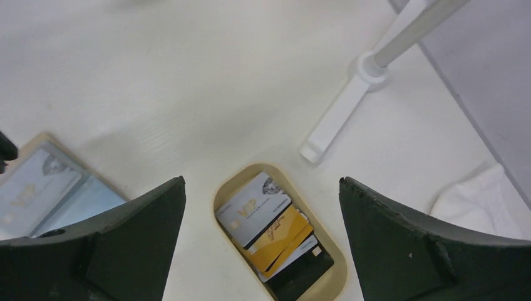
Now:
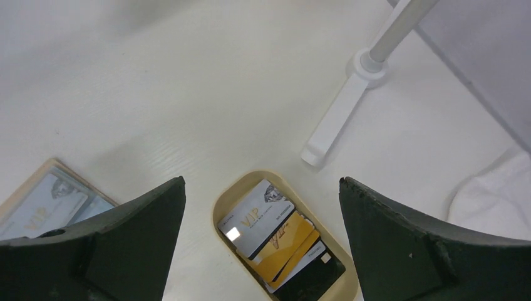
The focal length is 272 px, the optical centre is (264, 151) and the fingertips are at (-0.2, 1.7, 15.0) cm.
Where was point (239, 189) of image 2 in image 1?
[238, 180]
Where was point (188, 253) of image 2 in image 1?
[185, 238]
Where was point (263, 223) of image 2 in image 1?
[260, 215]
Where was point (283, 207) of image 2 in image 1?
[280, 201]
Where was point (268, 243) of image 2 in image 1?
[264, 234]
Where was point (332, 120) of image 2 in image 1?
[333, 119]
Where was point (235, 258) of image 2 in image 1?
[231, 247]
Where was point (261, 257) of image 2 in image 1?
[256, 247]
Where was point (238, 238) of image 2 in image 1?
[234, 227]
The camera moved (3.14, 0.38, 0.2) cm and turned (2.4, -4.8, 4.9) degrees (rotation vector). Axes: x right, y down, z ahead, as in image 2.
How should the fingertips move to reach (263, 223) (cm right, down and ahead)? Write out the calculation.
Match in image 1: (260, 215)
Lens distortion: small
With the camera's turn undone = (260, 215) rotated by (-2.4, 4.8, -4.9) degrees = (289, 226)
Shift in x = 289 − 263 = 26 px
Pixels from centre = 289 − 264 = 25 px
Depth = (focal length × move right − pixels from centre × move ahead) / shift = (272 × 3.14 − 25 × 0.2) / 26 = (854.08 − 5) / 26 = 849.08 / 26 = 32.7 cm
Right of the camera = (x − centre x) × depth / focal length = (263 − 264) × 32.7 / 272 = -0.1 cm
Down from the camera = (y − centre y) × depth / focal length = (223 − 151) × 32.7 / 272 = 8.7 cm
Offset = (right, down, depth) − fingertips = (-0.1, 8.7, 32.7) − (-0.2, 1.7, 15.0) = (0.1, 7.0, 17.7) cm
Between the fingers? no
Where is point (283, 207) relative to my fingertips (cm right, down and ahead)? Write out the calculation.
Match in image 1: (280, 201)
Lens distortion: small
With the camera's turn undone = (280, 201) rotated by (-2.4, 4.8, -4.9) degrees = (308, 211)
Shift in x = 308 − 283 = 25 px
Pixels from centre = 308 − 264 = 44 px
Depth = (focal length × move right − pixels from centre × move ahead) / shift = (272 × 3.14 − 44 × 0.2) / 25 = (854.08 − 8.8) / 25 = 845.28 / 25 = 33.8 cm
Right of the camera = (x − centre x) × depth / focal length = (283 − 264) × 33.8 / 272 = 2.4 cm
Down from the camera = (y − centre y) × depth / focal length = (207 − 151) × 33.8 / 272 = 7.0 cm
Offset = (right, down, depth) − fingertips = (2.4, 7.0, 33.8) − (-0.2, 1.7, 15.0) = (2.6, 5.3, 18.8) cm
Between the fingers? no
